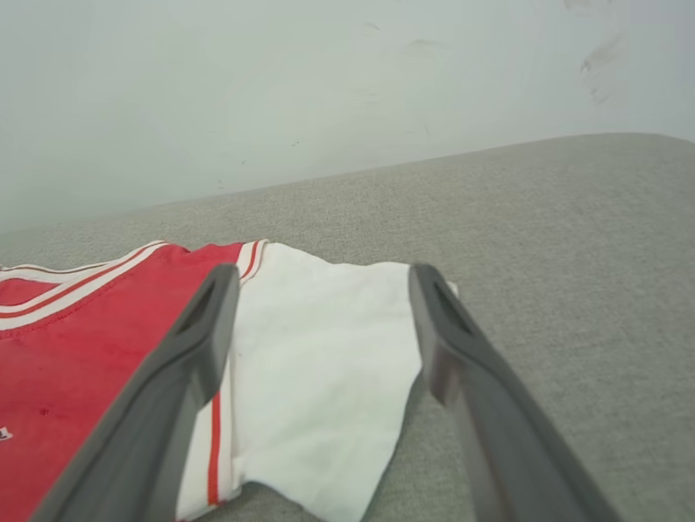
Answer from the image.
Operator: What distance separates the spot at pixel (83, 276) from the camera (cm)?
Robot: approximately 26.5 centimeters
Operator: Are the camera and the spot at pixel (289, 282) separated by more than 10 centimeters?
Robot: yes
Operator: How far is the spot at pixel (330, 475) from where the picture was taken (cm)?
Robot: approximately 15.0 centimeters
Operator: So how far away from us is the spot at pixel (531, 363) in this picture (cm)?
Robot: approximately 18.6 centimeters
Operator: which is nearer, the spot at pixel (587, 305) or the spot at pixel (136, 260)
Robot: the spot at pixel (587, 305)
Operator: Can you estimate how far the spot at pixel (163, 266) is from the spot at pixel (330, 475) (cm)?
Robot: approximately 16.9 centimeters
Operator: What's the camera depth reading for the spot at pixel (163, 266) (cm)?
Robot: approximately 25.9 centimeters
